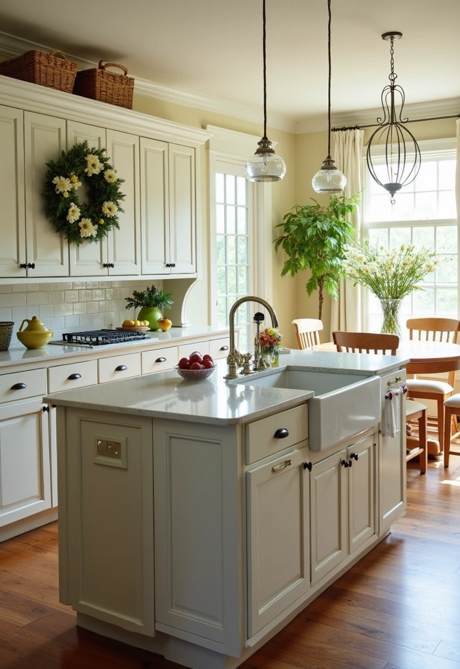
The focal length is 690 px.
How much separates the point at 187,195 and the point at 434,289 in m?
2.56

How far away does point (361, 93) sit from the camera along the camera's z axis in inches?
226

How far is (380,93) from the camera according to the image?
577 cm

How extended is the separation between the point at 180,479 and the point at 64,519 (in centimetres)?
59

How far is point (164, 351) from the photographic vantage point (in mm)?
4535

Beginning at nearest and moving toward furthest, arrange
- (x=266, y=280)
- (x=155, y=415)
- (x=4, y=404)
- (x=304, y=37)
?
(x=155, y=415) < (x=4, y=404) < (x=304, y=37) < (x=266, y=280)

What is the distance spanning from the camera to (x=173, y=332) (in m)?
4.92

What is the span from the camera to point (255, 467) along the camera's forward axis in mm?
2355

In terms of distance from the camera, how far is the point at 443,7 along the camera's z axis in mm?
3797

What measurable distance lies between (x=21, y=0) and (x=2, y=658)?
305 centimetres

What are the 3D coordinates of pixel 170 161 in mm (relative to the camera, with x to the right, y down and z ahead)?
(-426, -1232, 4949)

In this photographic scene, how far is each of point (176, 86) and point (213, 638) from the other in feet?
13.7

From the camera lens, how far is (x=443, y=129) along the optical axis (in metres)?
6.14

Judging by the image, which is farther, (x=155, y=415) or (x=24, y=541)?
(x=24, y=541)

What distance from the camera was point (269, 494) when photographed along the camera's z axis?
2439 millimetres

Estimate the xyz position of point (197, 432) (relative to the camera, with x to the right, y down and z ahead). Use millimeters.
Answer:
(-111, 331, 2336)

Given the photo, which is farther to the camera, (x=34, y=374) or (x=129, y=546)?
(x=34, y=374)

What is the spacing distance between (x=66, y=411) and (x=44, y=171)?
6.14 ft

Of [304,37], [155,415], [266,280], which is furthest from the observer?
[266,280]

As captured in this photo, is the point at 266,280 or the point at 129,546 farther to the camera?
the point at 266,280

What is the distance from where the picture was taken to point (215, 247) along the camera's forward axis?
5863 mm

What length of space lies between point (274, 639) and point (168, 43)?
3.43m

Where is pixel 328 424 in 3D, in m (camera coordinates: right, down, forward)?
(0.40, 0.36, 2.78)
